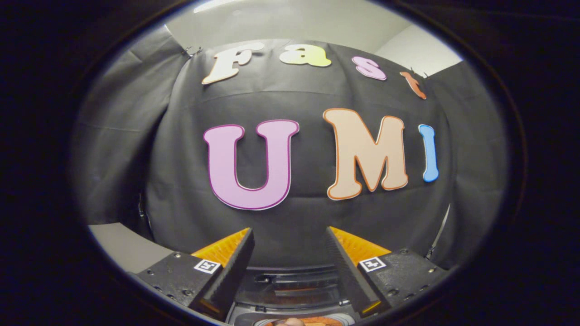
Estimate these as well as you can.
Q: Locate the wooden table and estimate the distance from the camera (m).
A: Wooden table not found
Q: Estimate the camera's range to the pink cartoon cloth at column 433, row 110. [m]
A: Pink cartoon cloth not visible
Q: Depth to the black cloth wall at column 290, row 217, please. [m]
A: ~0.412 m
